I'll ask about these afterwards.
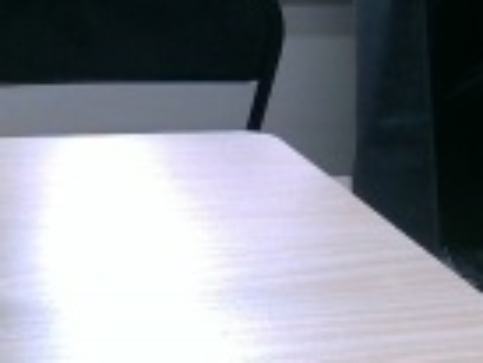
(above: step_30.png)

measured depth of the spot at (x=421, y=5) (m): 1.4
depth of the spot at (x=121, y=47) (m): 0.8
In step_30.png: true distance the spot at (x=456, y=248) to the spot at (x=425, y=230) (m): 0.2
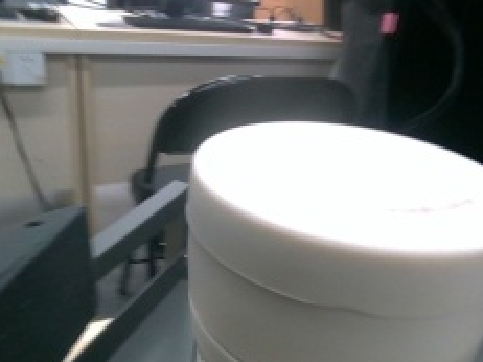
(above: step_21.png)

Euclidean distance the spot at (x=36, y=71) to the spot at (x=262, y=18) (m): 1.1
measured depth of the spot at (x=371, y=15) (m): 1.4
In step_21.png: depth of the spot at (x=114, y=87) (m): 1.5
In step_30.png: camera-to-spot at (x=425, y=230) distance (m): 1.4
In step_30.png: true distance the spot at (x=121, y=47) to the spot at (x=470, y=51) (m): 0.9
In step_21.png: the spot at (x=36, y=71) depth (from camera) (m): 1.3
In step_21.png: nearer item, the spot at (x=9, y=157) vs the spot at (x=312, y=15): spot at (x=9, y=157)
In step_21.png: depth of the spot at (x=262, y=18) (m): 2.1
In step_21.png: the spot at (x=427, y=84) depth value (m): 1.5
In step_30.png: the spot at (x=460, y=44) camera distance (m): 1.5
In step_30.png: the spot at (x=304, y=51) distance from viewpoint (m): 1.8
